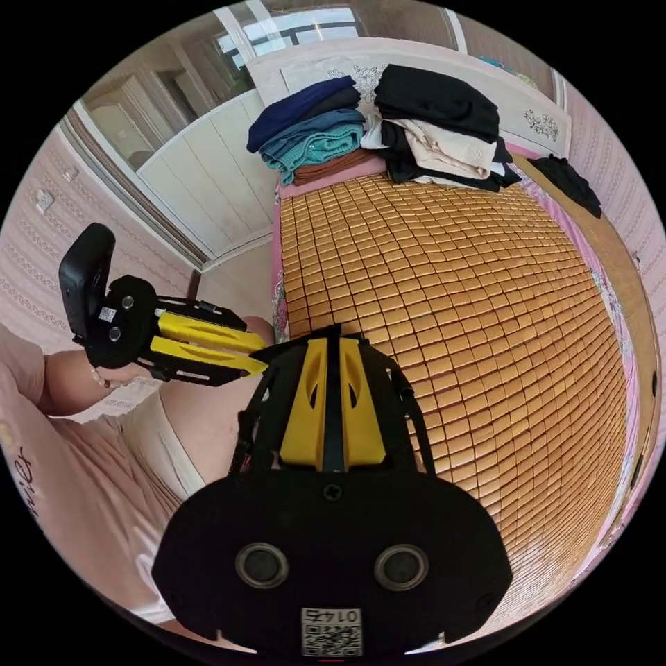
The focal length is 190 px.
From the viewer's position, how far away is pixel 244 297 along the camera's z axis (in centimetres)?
115.1

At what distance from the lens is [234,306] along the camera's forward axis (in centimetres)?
114.8

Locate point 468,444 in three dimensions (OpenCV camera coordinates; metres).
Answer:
(0.203, 0.157, 0.227)

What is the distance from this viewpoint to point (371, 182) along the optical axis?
0.45m

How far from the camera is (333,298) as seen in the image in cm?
34.7

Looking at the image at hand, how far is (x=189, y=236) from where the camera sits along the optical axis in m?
1.03

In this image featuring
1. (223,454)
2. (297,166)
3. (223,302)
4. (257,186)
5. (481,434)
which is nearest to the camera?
(481,434)

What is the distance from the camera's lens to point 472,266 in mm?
313

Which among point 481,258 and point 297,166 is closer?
point 481,258

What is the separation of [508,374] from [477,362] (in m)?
0.06

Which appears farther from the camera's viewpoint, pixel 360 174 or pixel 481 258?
pixel 360 174

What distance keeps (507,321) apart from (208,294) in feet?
5.32

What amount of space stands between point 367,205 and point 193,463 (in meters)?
0.66

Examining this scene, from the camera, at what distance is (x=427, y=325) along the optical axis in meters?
0.30

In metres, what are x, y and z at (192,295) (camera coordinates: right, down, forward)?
(-1.079, -0.346, 1.227)

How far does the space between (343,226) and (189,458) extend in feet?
1.83

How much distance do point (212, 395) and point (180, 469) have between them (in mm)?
151

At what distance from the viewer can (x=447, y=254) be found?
0.33 meters

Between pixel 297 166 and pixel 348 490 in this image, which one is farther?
pixel 297 166

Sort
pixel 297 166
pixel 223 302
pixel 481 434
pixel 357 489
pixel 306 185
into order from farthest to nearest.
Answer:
pixel 223 302
pixel 306 185
pixel 297 166
pixel 481 434
pixel 357 489

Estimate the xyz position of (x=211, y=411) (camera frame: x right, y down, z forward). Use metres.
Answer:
(-0.213, 0.123, 0.284)

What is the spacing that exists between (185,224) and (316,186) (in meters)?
1.11

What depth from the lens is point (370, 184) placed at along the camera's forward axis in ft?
1.45
